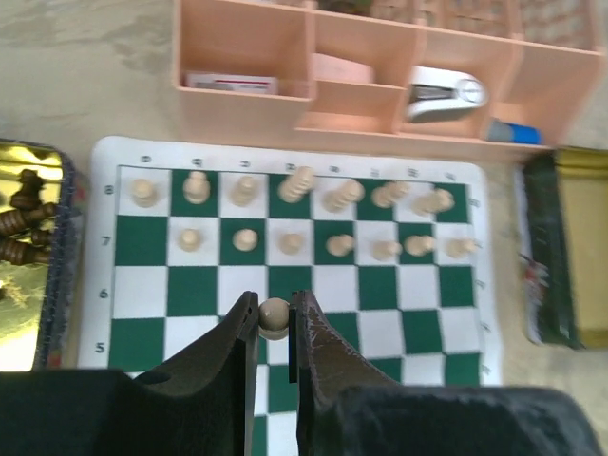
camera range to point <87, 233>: 0.287 meters.
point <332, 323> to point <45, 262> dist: 0.207 meters.
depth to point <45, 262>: 0.266 meters.
